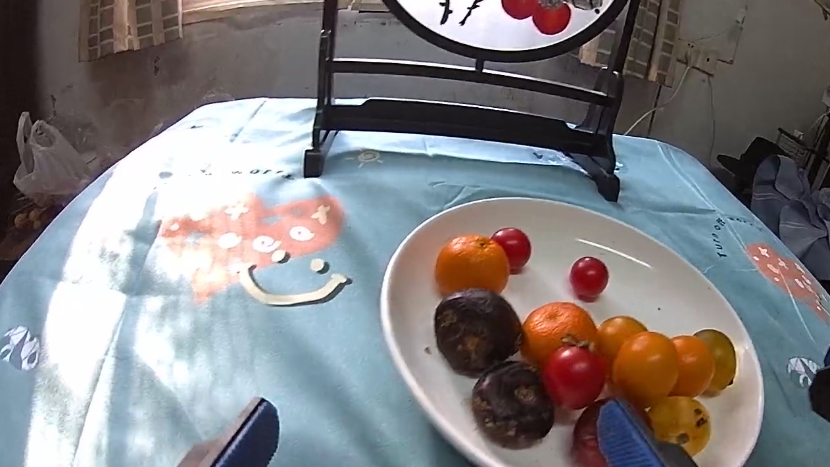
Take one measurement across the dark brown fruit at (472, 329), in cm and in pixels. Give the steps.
Physical span ≈ 4.3 cm
Endpoints: (439, 348), (512, 308)
Span in pixels = √((512 − 439)² + (348 − 308)²) = 83 px
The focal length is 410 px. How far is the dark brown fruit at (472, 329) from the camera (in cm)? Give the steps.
Distance from the camera = focal length × physical span / span in pixels = 410 × 4.3 / 83 = 21.2 cm
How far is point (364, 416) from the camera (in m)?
0.190
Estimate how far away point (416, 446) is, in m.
0.181
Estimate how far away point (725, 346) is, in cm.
20.5
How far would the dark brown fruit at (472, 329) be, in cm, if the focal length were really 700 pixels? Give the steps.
Distance from the camera = focal length × physical span / span in pixels = 700 × 4.3 / 83 = 36.3 cm
